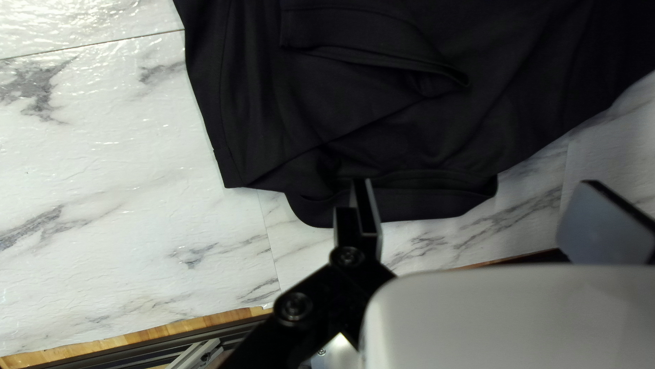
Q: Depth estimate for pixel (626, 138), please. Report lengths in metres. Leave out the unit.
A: 0.361
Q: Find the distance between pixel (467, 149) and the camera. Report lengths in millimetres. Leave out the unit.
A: 326
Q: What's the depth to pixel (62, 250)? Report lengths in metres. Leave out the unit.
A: 0.330
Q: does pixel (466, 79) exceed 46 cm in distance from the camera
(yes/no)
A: no
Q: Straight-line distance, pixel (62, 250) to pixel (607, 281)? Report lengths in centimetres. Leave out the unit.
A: 39.1
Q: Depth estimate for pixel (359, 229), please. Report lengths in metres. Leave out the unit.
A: 0.115
